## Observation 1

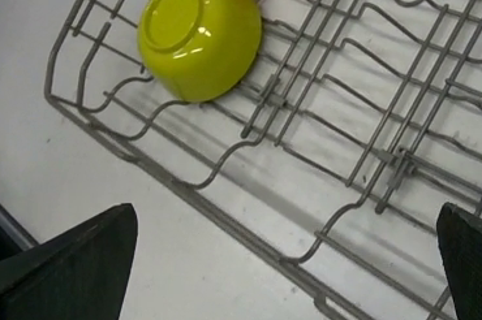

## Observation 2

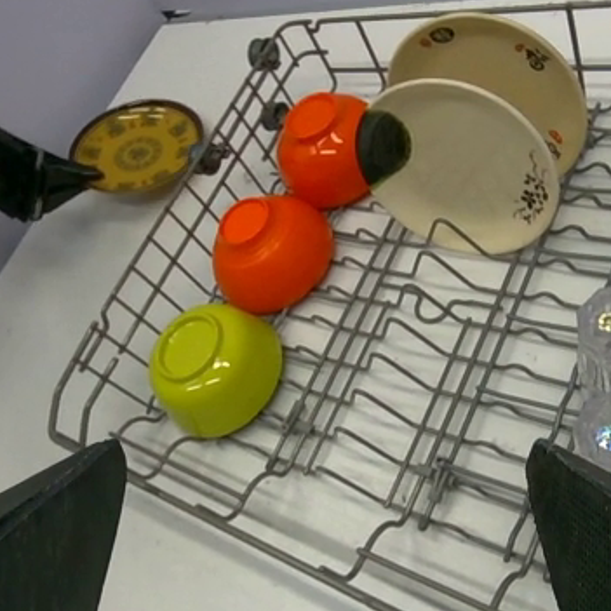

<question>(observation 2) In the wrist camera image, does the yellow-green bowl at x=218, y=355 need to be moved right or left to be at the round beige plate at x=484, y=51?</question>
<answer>Right.</answer>
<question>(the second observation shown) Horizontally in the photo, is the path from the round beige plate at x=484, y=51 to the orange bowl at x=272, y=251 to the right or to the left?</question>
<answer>Left.</answer>
